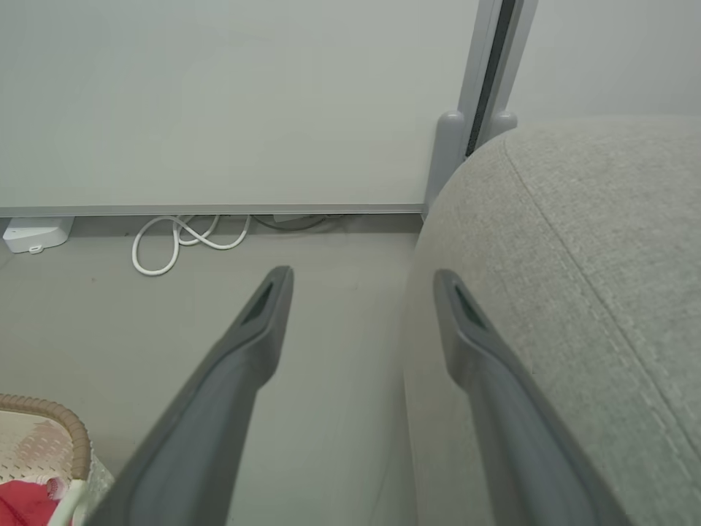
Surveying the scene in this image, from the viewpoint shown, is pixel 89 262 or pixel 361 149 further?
pixel 89 262

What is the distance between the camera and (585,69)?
465mm

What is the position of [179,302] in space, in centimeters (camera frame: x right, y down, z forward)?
(-26.1, 6.1, 55.7)

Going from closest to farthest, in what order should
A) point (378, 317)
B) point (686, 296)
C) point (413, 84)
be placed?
point (686, 296), point (413, 84), point (378, 317)

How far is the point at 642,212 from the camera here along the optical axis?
14.3 cm

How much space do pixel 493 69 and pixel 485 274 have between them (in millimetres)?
417

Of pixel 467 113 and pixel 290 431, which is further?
pixel 467 113

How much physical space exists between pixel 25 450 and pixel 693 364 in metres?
0.472

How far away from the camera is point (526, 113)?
511mm

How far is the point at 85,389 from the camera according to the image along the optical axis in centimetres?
45.4

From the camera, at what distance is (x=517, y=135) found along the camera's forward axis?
23.6 centimetres

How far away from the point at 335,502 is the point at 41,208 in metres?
0.647

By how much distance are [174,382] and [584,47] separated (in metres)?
0.691

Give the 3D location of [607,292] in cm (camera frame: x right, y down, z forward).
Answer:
(9.5, 1.1, 12.6)

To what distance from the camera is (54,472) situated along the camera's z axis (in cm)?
33.5

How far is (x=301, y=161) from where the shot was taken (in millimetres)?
554

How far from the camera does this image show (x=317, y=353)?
0.494m

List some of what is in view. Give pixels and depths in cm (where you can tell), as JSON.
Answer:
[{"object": "small white box", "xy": [36, 231], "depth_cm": 62.8}, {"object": "looped white cable", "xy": [187, 238]}]
